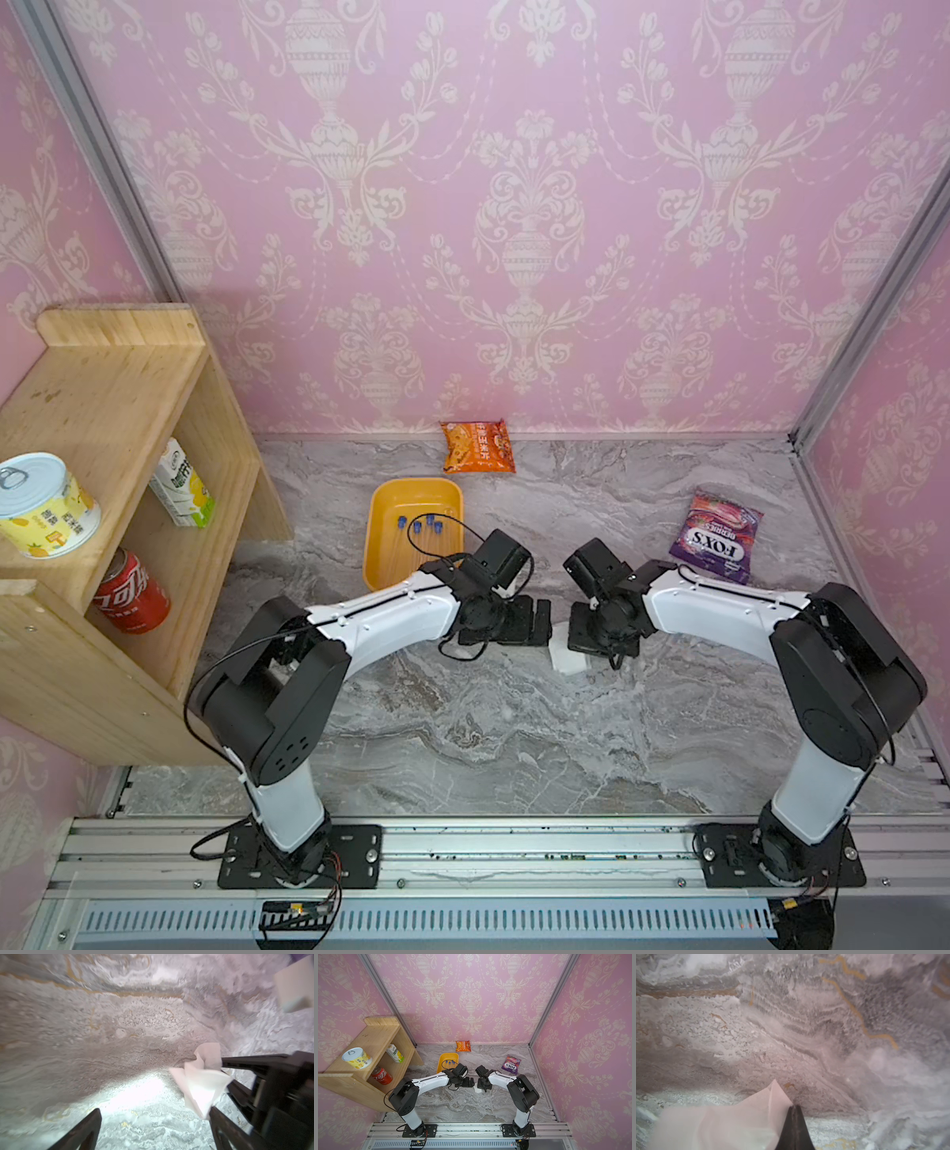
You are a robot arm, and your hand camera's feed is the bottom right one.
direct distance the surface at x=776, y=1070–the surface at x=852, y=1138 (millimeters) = 86
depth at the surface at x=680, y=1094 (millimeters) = 120
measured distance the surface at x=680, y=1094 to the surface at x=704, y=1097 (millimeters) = 32
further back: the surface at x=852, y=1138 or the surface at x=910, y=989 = surface at x=852, y=1138
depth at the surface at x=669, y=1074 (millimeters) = 114
